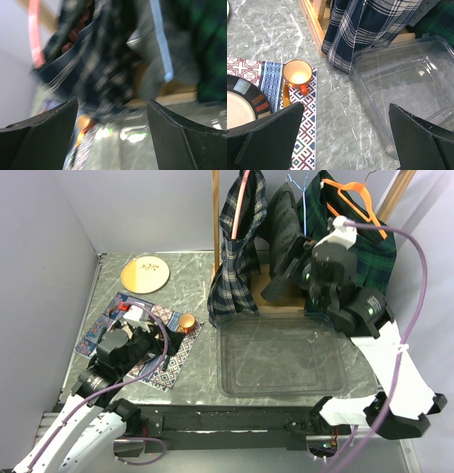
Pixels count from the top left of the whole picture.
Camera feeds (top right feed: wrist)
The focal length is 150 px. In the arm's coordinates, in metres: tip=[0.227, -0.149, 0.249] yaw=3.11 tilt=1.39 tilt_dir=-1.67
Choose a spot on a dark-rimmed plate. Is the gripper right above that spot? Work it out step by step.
Dark-rimmed plate: pixel (242, 102)
Spot straight below the gripper: (312, 141)
Error right in the image ≈ -0.155 m
Error up in the image ≈ 0.065 m
Image right, in the arm's axes = (cos(yaw), sin(yaw)) = (cos(3.11), sin(3.11)) = (-1.000, 0.032)
Image up, in the arm's axes = (-sin(yaw), cos(yaw)) = (-0.032, -1.000)
Move = error right × image right + error up × image up = -0.155 × (-1.000, 0.032) + 0.065 × (-0.032, -1.000) = (0.153, -0.070) m
Goal = tip + move = (0.227, -0.149) + (0.153, -0.070) = (0.380, -0.219) m
Length of the move = √(0.153² + (-0.070)²) = 0.168 m
Lined up (within 0.02 m)? 0.168 ≥ 0.02, so no
